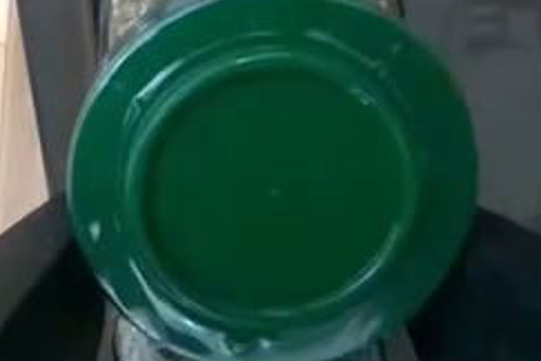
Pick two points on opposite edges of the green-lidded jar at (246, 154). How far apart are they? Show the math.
Real size ≈ 4.2 cm
Opposite edges: (78, 119), (472, 202)
Size in pixels = √((472 - 78)² + (202 - 119)²) = 403 px
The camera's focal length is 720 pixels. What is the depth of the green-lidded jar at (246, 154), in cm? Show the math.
Distance from the camera = focal length × real size / size in pixels = 720 × 4.2 / 403 = 7.5 cm
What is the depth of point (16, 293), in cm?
6.8
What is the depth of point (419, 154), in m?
0.07
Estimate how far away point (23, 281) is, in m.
0.07
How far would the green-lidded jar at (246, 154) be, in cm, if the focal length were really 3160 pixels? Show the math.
Distance from the camera = focal length × real size / size in pixels = 3160 × 4.2 / 403 = 32.9 cm
